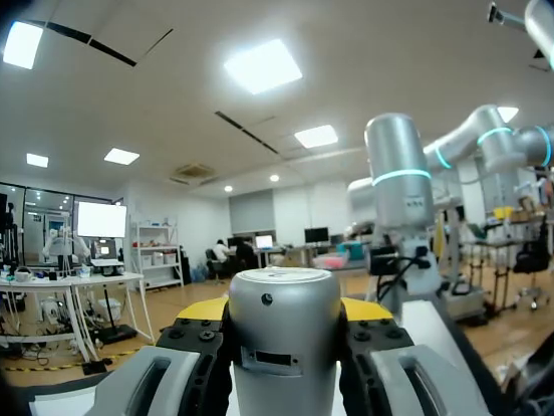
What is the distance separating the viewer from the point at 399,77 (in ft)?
5.987

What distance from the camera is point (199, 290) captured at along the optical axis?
4.137m

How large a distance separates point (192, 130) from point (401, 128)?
3.066 metres

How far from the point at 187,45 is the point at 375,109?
8.171ft

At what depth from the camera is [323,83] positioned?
208.5cm

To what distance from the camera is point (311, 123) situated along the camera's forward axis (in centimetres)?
295.0

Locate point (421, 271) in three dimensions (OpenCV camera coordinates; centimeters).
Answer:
(18.8, 8.5, 22.4)

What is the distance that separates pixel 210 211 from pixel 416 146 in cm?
608.2

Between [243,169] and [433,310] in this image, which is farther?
[243,169]

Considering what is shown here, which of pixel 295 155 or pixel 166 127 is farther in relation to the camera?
pixel 295 155

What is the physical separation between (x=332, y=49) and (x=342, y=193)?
154.03 inches

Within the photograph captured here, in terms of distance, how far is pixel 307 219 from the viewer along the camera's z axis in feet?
17.500

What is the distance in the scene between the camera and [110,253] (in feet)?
5.839

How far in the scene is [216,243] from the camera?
19.277 feet

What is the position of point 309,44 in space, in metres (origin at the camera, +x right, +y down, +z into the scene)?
(0.274, -1.499, 1.514)

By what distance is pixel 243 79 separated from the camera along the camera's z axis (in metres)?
1.828

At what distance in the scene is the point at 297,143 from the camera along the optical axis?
3602mm

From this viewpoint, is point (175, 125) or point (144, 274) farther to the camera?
point (144, 274)

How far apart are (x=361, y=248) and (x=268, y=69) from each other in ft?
6.447

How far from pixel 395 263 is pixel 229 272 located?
18.619 ft

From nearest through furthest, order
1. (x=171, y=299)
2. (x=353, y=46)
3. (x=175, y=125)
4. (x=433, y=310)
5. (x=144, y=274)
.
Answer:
1. (x=433, y=310)
2. (x=353, y=46)
3. (x=175, y=125)
4. (x=171, y=299)
5. (x=144, y=274)

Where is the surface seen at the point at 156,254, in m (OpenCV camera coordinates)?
(-2.759, 1.050, 4.203)

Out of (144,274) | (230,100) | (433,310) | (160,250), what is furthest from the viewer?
(160,250)
